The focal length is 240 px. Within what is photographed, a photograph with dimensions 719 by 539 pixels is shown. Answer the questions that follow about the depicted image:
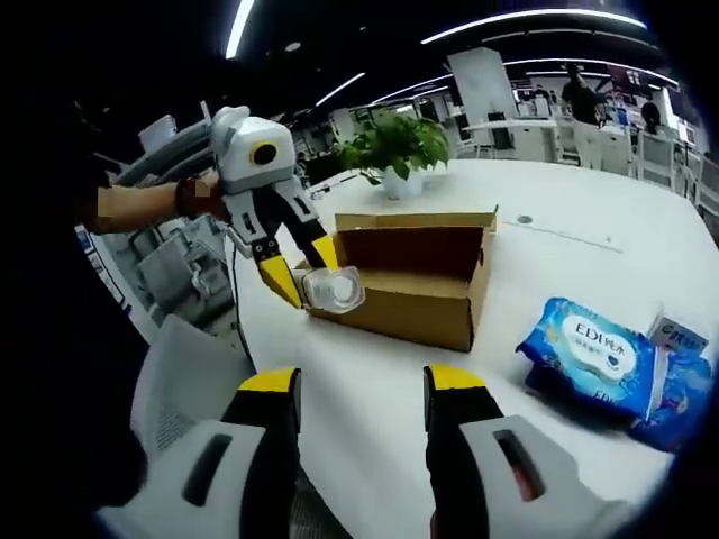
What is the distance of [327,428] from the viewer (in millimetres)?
226

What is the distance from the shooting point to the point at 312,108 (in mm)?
4868

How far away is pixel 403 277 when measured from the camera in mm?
415

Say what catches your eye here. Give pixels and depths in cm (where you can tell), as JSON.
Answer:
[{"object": "box", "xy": [404, 285]}, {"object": "wipes", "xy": [590, 354]}, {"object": "bottle", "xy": [334, 290], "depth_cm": 15.2}, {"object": "potted plant", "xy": [393, 147], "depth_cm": 65.4}]

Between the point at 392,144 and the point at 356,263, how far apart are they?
40.5 cm

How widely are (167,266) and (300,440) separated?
219.4cm

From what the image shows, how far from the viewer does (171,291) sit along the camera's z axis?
1.606 metres

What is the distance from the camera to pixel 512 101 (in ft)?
11.169

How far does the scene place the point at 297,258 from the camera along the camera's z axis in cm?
66.5

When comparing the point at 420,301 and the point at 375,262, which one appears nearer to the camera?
the point at 420,301

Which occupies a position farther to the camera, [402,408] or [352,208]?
[352,208]

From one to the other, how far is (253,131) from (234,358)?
1.168 ft

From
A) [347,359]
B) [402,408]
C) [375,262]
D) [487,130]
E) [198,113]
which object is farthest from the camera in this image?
[487,130]

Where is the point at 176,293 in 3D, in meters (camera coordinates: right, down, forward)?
(-1.629, 0.250, 1.625)

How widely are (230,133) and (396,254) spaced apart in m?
0.337

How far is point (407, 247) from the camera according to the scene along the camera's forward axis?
16.10 inches

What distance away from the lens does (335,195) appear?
1.196 metres

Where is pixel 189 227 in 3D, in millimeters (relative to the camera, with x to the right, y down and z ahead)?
(-1829, -407, 2023)
